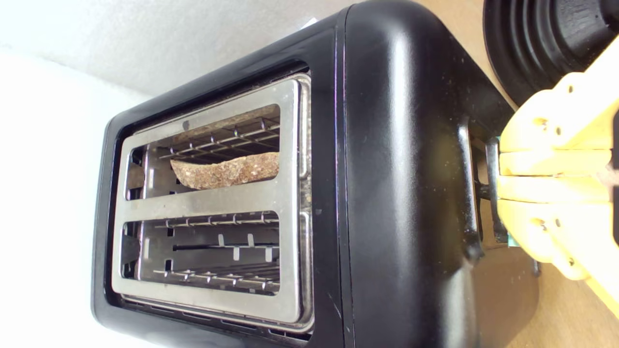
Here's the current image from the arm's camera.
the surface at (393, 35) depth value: 18.8 centimeters
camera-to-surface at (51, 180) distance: 49.7 centimeters
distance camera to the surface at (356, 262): 18.1 centimeters
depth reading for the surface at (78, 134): 53.8 centimeters
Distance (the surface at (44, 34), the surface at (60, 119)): 11.8 centimeters
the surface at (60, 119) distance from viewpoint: 52.5 centimeters
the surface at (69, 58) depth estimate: 53.8 centimeters
